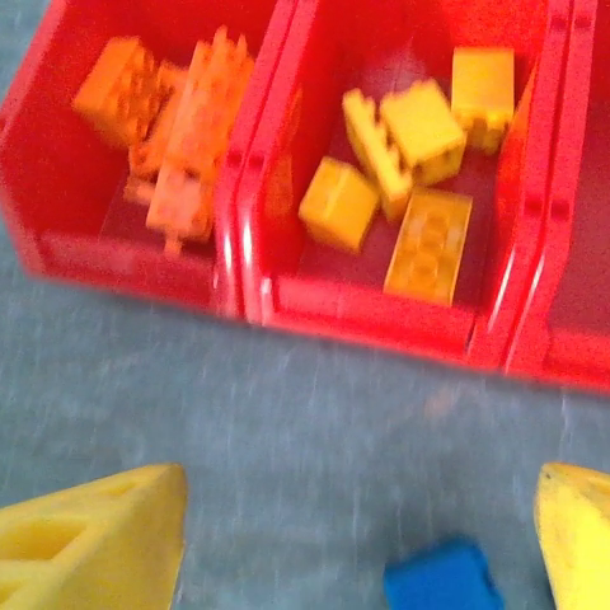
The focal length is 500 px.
Would a 31 mm forward shift leave the gripper's fingertips short of the blue lego at <447, 577>? Yes or no?
Yes
In the picture, does the path from the blue lego at <447, 577> to the small yellow brick at <376, 155> go down or up?
Up
Which way must the yellow-orange lego at <481, 70> move to reach the small yellow brick at <376, 155>, left or right?
Left
Right or left — which way should the gripper go to line up with the blue lego at <447, 577>?
Right
Looking from the blue lego at <447, 577> in the image, is the yellow-orange lego at <481, 70> up or down?
Up
